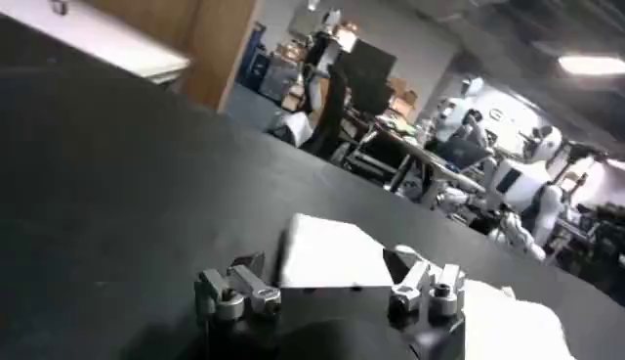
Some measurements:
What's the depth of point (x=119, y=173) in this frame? It's about 26.1 centimeters away.
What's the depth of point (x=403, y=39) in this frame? It's about 590.3 centimeters away.
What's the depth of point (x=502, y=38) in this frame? It's about 550.6 centimeters away.
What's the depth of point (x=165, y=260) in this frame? It's about 20.5 centimeters away.
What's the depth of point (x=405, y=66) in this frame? It's about 598.1 centimeters away.
